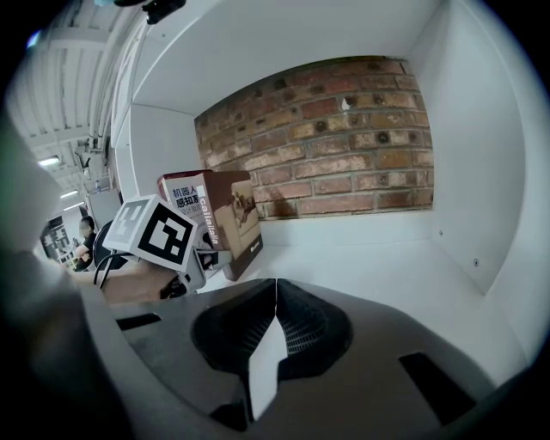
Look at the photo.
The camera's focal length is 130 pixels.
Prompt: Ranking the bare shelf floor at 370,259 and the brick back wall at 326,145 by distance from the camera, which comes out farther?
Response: brick back wall

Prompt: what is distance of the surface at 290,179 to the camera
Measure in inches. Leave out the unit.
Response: 16

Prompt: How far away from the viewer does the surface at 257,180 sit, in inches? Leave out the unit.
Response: 18

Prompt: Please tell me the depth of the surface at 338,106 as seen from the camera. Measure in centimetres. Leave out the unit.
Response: 28

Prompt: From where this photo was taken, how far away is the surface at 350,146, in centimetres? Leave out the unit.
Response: 31

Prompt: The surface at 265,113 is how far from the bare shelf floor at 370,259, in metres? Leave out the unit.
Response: 0.51

